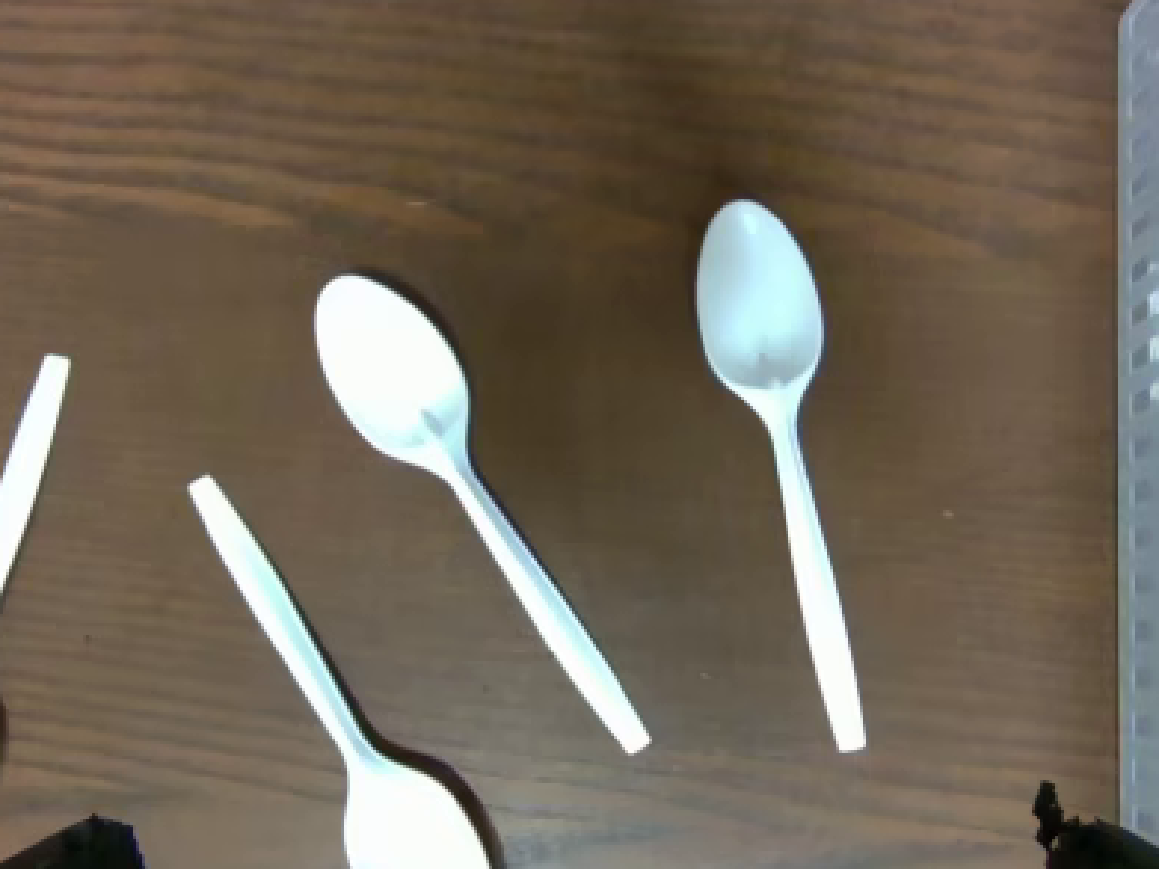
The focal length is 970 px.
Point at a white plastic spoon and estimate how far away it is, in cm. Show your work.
Location: (760, 306)
Endpoints: (741, 204), (824, 701)
Span in pixels = sqrt((824 - 741)^2 + (701 - 204)^2) = 504 px
Real span ≈ 15.4 cm
Distance = focal length * real span / span in pixels = 970 * 15.4 / 504 = 29.6 cm
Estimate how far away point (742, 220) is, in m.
0.295
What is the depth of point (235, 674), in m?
0.298
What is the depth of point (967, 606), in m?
0.295
